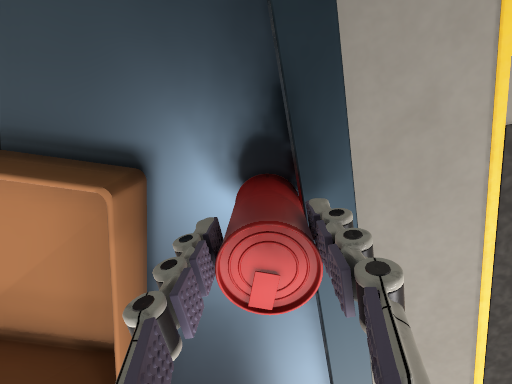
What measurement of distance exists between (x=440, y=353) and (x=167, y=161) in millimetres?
1886

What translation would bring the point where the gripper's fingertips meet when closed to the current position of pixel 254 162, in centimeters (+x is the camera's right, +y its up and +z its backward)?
(-0.6, 5.2, -7.3)

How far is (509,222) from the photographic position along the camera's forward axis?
1169 mm

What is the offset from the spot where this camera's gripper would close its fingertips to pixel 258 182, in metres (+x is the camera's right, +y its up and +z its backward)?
(-0.002, 0.034, -0.055)

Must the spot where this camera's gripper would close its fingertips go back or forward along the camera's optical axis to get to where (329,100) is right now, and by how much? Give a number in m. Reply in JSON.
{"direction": "forward", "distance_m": 0.027}

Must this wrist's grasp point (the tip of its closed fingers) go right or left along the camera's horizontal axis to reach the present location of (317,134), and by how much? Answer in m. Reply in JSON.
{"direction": "right", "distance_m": 0.039}

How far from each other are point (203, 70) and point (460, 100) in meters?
1.219

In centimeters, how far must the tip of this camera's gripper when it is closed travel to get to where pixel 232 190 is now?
9.0

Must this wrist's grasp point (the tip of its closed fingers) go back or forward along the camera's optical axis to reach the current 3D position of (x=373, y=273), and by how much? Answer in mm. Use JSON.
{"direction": "back", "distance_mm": 65}

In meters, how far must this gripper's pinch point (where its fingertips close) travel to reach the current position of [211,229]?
0.030

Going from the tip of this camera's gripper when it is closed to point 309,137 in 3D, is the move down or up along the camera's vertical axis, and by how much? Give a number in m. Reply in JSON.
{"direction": "up", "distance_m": 0.065}

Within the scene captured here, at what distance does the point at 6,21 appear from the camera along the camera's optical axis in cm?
19.3

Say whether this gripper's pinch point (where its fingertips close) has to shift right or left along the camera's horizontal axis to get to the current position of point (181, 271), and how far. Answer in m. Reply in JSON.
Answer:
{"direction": "left", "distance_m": 0.037}

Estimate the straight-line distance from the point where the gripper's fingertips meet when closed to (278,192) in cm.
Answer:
4.2

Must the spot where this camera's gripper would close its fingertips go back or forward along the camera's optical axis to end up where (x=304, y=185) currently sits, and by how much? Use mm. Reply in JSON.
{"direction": "forward", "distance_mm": 46}

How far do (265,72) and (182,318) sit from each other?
0.574 feet

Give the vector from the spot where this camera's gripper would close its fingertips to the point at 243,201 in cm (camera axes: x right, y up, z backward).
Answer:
(-1.3, 2.0, -2.8)

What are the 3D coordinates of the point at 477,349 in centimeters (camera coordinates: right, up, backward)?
(121.3, -86.2, -141.3)

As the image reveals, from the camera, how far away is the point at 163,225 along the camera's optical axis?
242mm

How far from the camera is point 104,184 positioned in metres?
0.176
